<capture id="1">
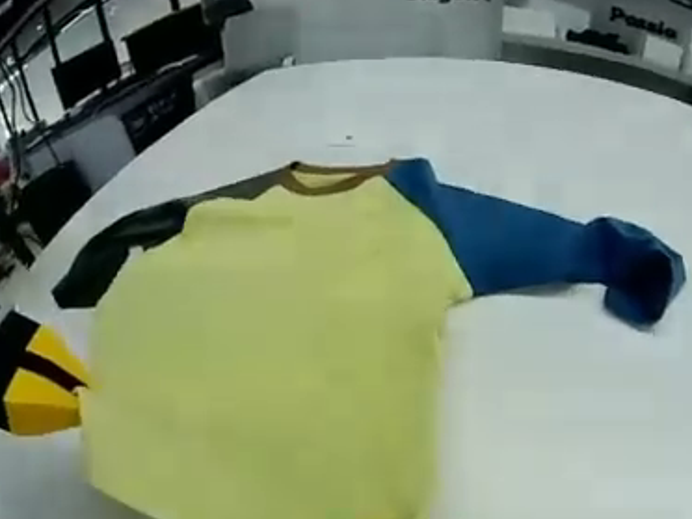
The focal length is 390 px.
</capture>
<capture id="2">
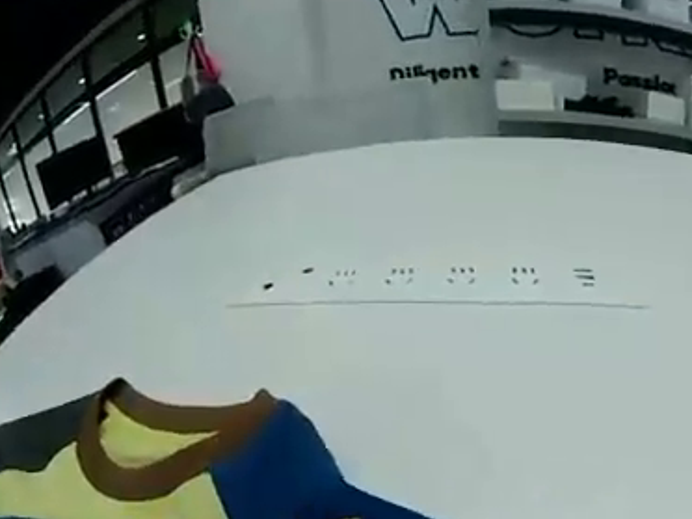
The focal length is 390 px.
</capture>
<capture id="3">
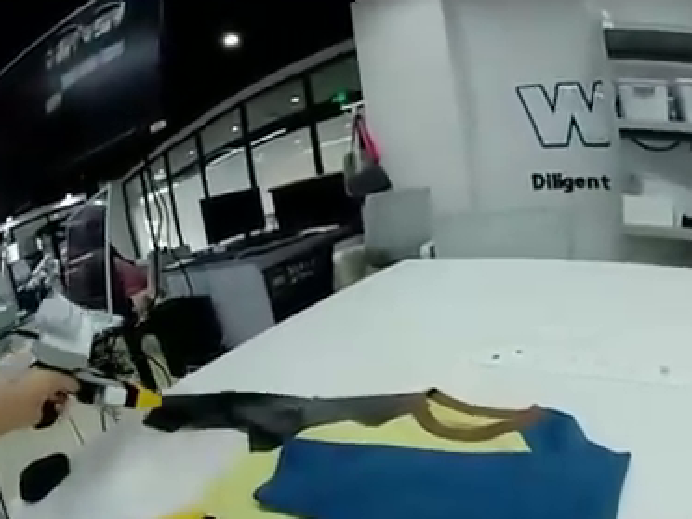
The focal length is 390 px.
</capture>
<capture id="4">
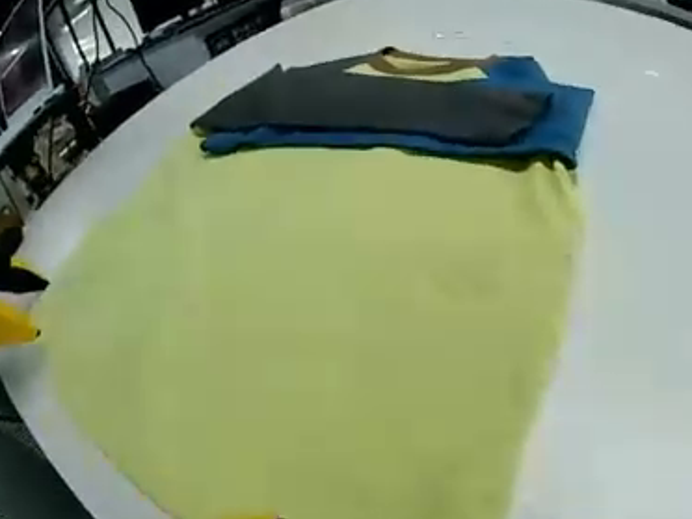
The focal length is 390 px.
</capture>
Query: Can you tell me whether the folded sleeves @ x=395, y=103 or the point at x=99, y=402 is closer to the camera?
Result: The point at x=99, y=402
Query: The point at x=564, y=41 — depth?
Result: 39.6 centimetres
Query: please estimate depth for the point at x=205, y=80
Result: 55.0 centimetres
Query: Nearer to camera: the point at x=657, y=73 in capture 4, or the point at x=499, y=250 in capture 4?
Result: The point at x=499, y=250 in capture 4
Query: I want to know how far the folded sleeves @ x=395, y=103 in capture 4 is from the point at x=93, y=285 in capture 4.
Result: 26.3 centimetres
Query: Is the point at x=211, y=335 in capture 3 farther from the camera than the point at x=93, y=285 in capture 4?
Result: Yes
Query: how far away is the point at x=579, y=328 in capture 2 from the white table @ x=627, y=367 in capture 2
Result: 3.8 centimetres
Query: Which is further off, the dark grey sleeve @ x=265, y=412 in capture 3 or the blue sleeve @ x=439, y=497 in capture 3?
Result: The dark grey sleeve
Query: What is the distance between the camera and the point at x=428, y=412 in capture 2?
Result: 15.7 centimetres
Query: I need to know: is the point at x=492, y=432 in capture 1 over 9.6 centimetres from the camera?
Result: Yes
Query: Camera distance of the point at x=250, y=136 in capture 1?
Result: 62.0 centimetres
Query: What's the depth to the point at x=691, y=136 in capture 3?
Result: 160.5 centimetres
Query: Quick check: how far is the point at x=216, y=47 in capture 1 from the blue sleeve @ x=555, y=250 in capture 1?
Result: 266.3 centimetres
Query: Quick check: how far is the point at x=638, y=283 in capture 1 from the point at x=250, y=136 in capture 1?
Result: 58.0 centimetres
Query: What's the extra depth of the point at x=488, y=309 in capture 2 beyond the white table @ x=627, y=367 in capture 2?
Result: 6.6 centimetres
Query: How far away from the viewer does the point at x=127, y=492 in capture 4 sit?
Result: 13.6 centimetres
